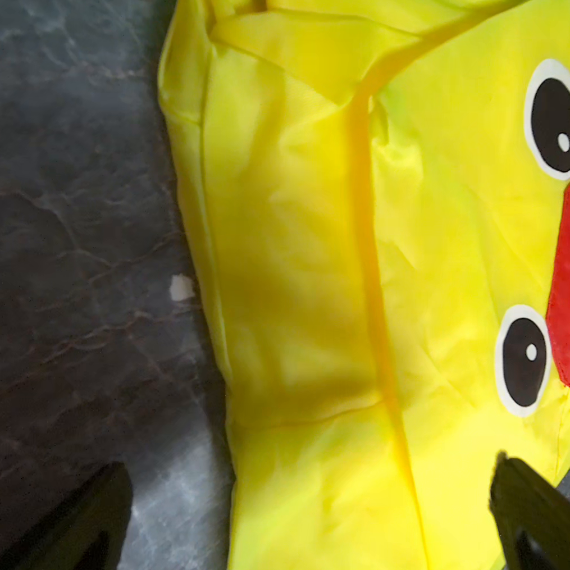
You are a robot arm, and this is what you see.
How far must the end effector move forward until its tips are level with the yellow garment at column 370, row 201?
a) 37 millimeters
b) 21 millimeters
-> a)
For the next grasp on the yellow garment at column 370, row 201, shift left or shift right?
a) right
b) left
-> a)
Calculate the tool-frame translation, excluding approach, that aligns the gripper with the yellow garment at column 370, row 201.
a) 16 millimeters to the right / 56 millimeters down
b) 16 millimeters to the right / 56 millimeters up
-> b)
